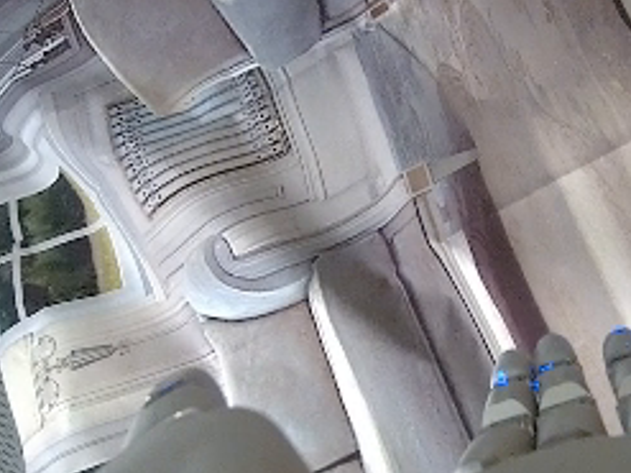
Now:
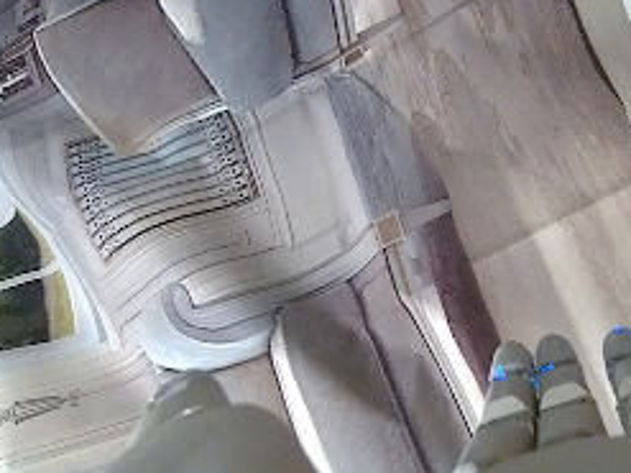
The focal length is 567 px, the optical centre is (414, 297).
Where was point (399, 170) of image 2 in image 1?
[427, 121]
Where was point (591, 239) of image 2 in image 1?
[614, 182]
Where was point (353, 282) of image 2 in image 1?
[384, 231]
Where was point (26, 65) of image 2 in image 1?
[64, 29]
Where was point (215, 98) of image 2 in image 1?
[247, 55]
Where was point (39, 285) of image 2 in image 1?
[87, 241]
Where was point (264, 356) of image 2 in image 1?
[302, 302]
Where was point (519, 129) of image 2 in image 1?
[544, 77]
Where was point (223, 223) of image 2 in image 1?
[259, 177]
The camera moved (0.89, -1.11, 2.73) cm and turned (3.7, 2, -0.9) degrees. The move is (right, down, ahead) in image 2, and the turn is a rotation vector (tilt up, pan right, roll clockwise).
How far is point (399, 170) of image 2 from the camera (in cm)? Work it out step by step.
Match in image 1: (427, 121)
Lens distortion: small, but non-square pixels can throw off triangulation
Estimated depth ≈ 53.7 cm
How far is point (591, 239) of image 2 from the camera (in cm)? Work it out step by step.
Match in image 1: (614, 182)
Lens distortion: small, but non-square pixels can throw off triangulation
Estimated depth ≈ 45.3 cm
